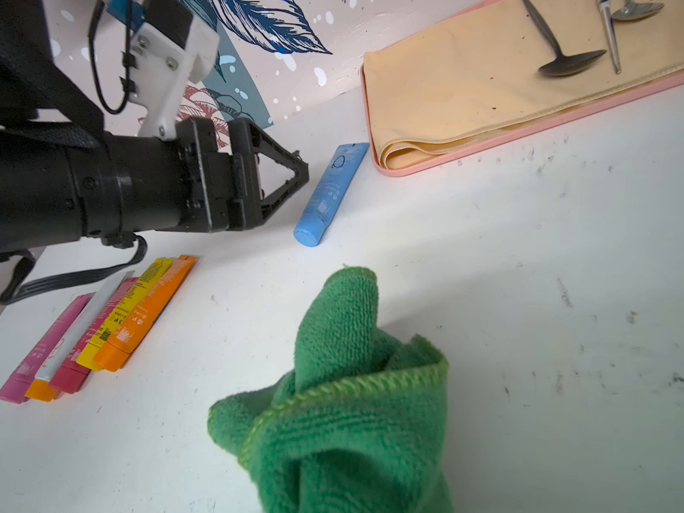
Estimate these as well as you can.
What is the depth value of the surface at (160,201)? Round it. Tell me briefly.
6 in.

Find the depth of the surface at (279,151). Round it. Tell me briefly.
Close to 8 in.

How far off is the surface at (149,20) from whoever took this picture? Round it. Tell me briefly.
5 in, roughly.

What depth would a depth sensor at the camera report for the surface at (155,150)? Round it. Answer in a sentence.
I'd say 6 in.

